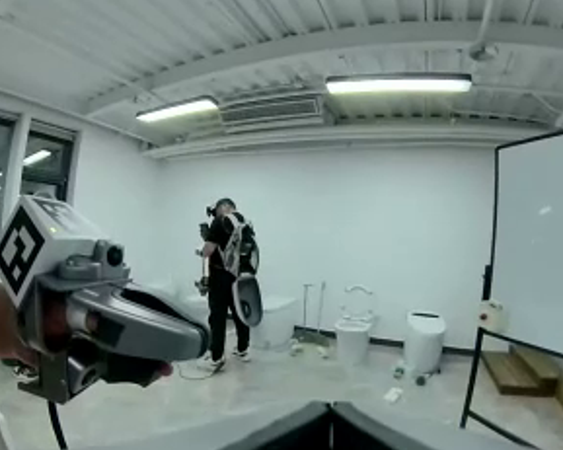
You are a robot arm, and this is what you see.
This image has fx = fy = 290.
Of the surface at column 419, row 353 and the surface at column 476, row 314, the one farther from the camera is the surface at column 476, row 314.
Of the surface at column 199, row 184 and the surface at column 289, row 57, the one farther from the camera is the surface at column 199, row 184.
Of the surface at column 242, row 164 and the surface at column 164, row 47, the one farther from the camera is the surface at column 242, row 164.
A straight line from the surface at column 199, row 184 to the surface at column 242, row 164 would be 0.85 m long.
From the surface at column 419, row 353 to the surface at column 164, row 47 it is 3.82 m.
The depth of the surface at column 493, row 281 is 1.10 m.
